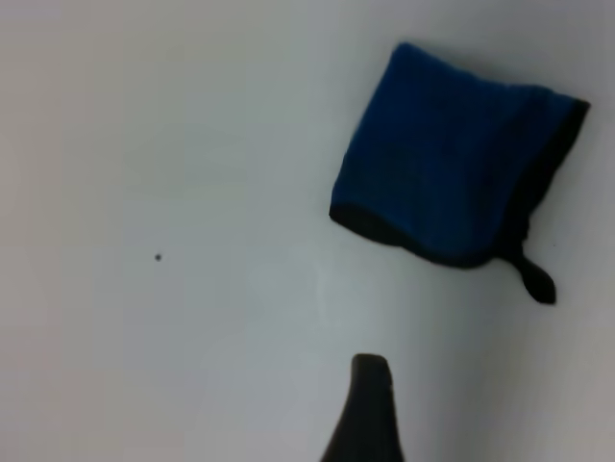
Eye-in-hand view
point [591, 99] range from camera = 31.9 cm
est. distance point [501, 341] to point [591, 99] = 15.0 cm
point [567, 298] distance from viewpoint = 35.3 cm
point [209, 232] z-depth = 36.0 cm
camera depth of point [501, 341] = 36.4 cm
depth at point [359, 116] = 33.3 cm
